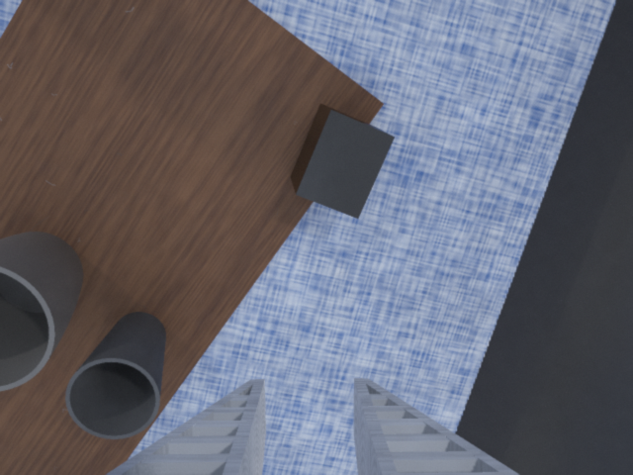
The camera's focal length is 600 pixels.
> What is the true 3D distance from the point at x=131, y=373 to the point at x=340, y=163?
257 millimetres.
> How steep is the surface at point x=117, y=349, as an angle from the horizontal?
84 deg.
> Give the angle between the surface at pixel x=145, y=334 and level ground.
85 deg.
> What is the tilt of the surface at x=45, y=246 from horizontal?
83 deg.
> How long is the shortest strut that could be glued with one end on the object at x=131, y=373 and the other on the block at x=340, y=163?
165 millimetres.
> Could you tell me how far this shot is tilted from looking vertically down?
17 deg.
